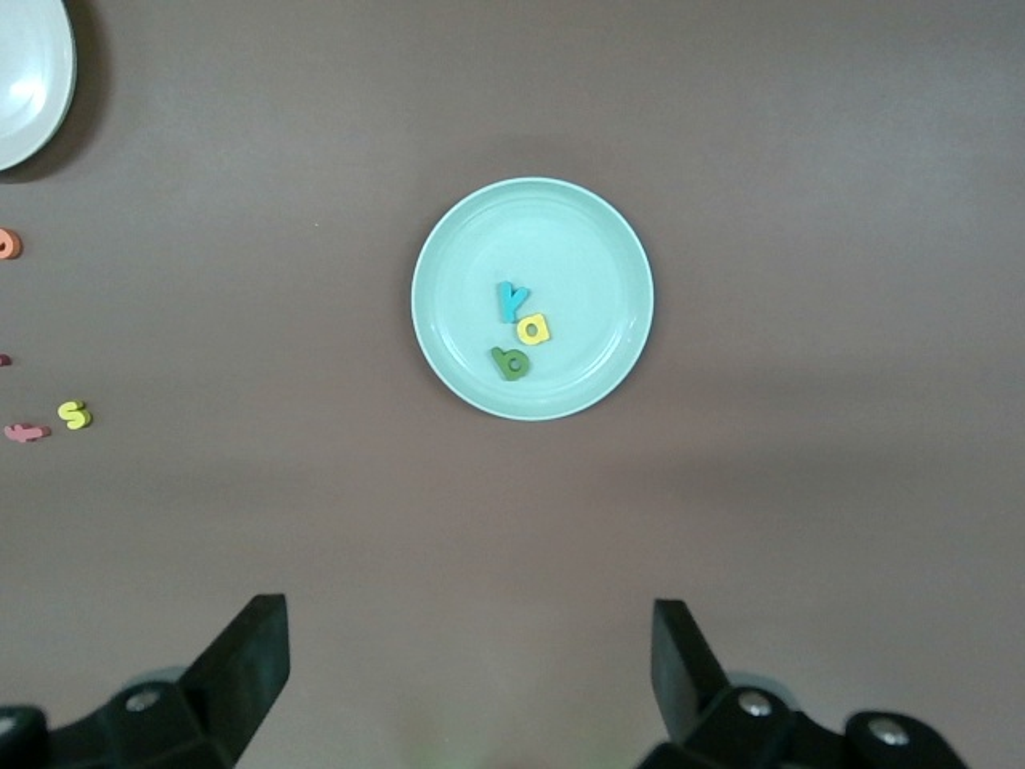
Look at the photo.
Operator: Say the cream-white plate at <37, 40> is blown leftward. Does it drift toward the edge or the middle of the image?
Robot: the edge
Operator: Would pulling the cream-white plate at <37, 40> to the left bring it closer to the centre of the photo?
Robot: no
